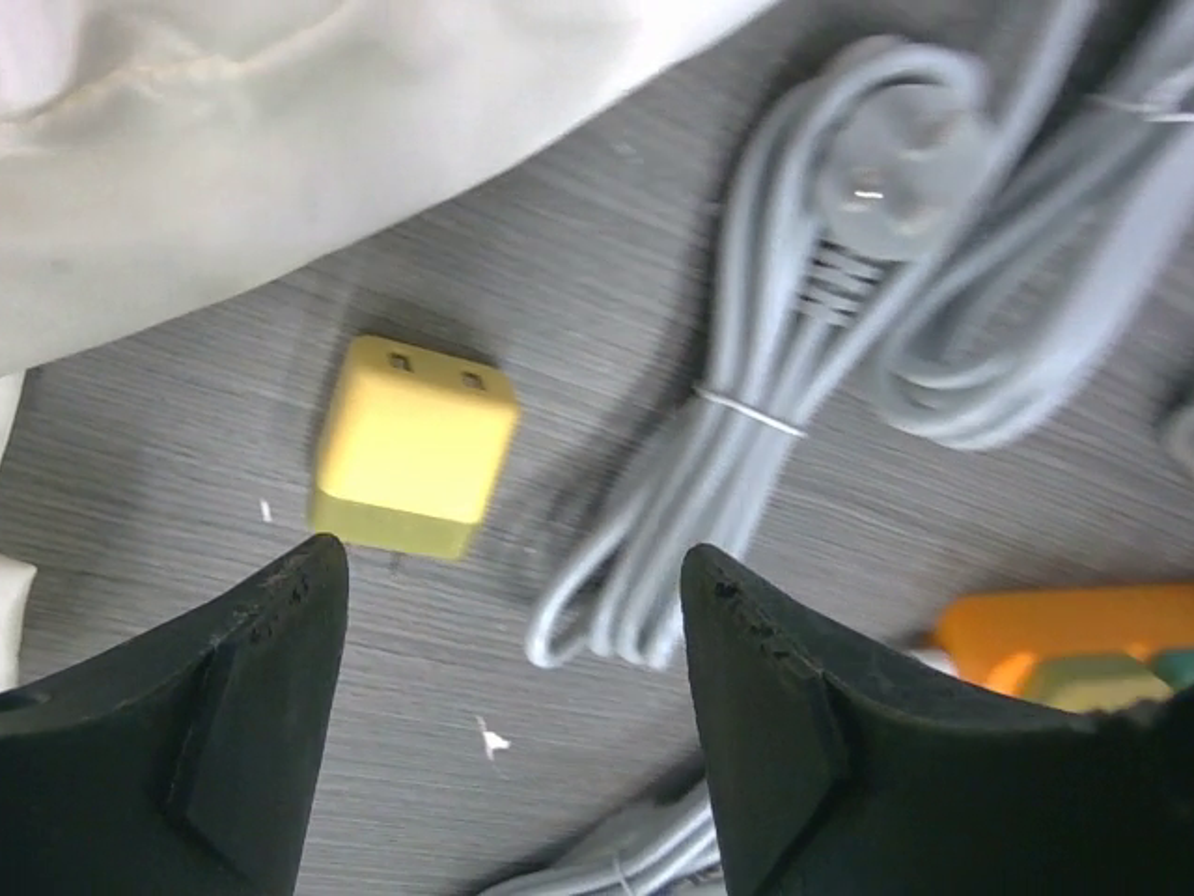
Q: Need to know the nearer one: the cloth at (x=107, y=170) or the yellow plug at (x=415, y=447).
A. the cloth
B. the yellow plug
A: A
Q: Find the true width of the yellow plug at (x=415, y=447).
A. 4 cm
B. 9 cm
A: A
